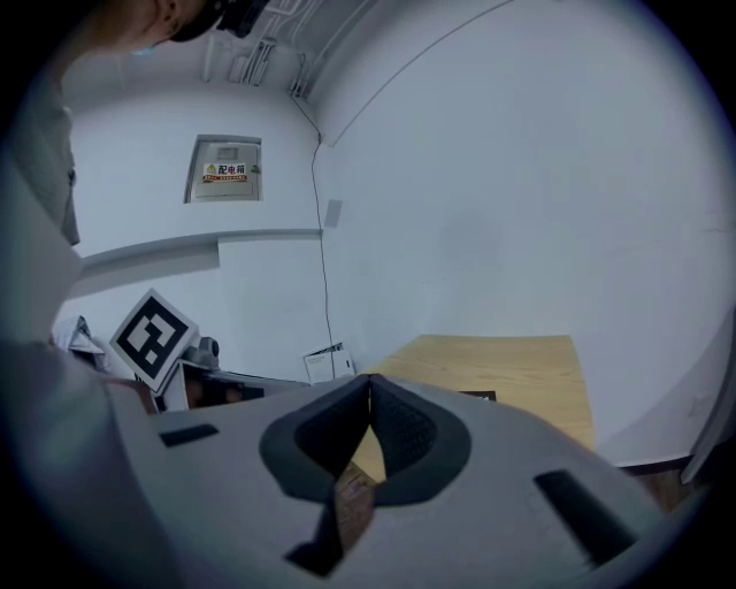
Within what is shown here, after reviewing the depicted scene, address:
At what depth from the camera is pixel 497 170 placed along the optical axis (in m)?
0.44

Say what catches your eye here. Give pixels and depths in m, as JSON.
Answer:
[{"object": "table", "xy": [506, 357], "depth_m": 0.406}]

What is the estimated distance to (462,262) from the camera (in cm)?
60.6

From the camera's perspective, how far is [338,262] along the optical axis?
3.934 feet

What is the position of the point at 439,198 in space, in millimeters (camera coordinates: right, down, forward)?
(280, -368, 618)

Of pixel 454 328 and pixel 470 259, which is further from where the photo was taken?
pixel 454 328

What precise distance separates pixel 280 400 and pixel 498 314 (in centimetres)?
68.6

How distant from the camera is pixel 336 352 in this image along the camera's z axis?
3.321ft

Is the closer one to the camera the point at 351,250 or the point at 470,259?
the point at 470,259

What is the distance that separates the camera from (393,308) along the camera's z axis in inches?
35.81

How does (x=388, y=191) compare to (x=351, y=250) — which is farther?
(x=351, y=250)

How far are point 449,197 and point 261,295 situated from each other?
1.04 m

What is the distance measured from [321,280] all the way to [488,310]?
3.098 feet

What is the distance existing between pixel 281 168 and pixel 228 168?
1.156 ft

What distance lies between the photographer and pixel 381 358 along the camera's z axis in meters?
1.06

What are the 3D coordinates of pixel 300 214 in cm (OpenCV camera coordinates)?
(-44.3, -48.8, 102.0)

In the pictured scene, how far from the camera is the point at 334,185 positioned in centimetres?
106.6

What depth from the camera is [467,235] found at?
0.57 m
